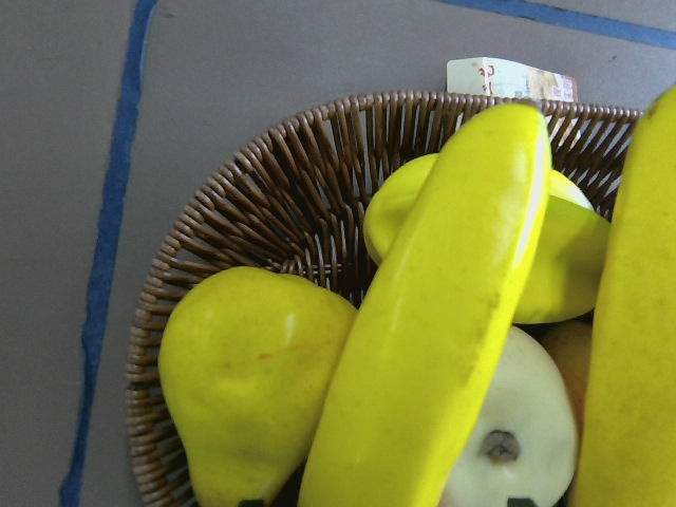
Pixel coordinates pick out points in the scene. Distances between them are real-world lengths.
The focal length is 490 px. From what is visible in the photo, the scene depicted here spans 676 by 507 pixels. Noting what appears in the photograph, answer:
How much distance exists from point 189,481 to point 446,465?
10.8 cm

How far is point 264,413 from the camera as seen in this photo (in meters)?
0.14

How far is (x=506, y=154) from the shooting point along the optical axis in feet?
0.44

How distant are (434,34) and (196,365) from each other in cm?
20.2

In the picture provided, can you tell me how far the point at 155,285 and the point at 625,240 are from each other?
0.17 meters

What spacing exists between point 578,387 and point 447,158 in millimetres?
98

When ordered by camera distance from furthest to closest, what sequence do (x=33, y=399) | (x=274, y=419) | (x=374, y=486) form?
(x=33, y=399) > (x=274, y=419) > (x=374, y=486)

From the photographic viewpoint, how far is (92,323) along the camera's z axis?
21.7cm

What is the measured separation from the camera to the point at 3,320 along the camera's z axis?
0.21m

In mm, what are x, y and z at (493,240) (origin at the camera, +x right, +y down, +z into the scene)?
(41, -3, 129)

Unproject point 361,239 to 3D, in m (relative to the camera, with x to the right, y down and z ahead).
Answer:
(0.010, -0.006, 0.224)

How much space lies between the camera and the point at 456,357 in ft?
0.41

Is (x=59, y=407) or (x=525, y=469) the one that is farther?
(x=59, y=407)

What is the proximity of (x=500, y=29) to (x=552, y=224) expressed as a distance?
13.3 cm

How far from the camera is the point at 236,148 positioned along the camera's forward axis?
0.23 metres

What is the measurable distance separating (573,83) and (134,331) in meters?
0.24

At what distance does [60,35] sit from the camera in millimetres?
223

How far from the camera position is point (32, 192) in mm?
217

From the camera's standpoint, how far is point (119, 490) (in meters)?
0.21

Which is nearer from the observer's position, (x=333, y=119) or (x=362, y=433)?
(x=362, y=433)

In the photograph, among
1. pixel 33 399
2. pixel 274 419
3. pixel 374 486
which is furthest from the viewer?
pixel 33 399

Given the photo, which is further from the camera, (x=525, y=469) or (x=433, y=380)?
(x=525, y=469)

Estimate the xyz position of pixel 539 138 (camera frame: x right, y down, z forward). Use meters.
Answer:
(0.057, -0.032, 0.139)
